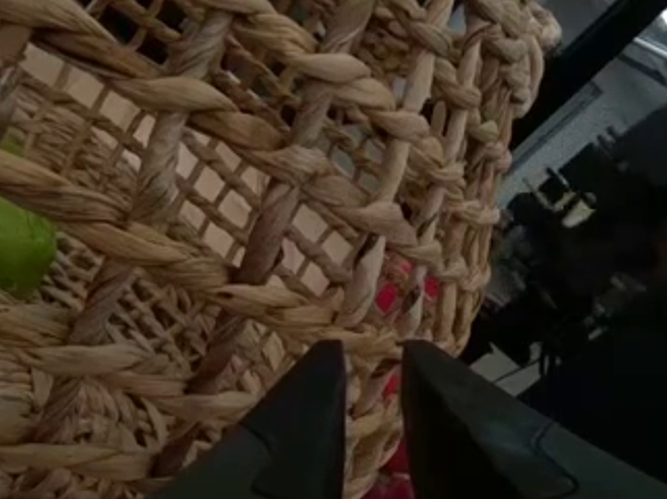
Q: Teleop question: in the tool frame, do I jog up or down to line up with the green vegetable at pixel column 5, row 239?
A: down
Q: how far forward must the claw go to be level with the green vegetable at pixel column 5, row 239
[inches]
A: 5.9
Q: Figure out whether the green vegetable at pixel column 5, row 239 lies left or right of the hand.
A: left
